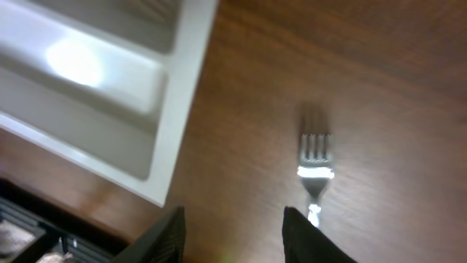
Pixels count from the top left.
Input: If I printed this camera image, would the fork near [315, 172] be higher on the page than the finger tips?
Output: Yes.
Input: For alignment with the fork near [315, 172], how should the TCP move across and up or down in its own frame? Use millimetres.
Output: Right 69 millimetres, down 41 millimetres.
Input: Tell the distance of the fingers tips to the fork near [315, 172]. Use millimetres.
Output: Roughly 123 millimetres.
